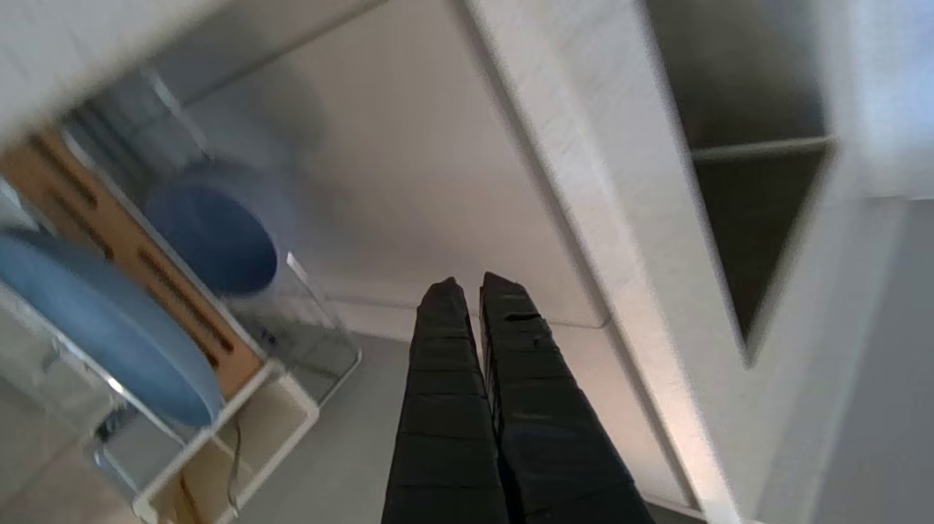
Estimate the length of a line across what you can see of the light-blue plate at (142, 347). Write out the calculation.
Physical size ~ 16.7 cm
Opposite edges: (7, 228), (217, 412)
Size in the image = sqrt((217 - 7)**2 + (412 - 228)**2) = 279 px
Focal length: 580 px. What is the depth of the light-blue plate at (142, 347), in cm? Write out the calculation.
Distance = focal length * physical size / size in the image = 580 * 16.7 / 279 = 34.7 cm
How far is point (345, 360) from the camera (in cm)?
60.1
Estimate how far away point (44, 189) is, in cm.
37.8
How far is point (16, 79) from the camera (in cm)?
14.5
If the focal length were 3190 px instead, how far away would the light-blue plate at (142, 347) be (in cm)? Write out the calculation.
Distance = focal length * physical size / size in the image = 3190 * 16.7 / 279 = 190.9 cm
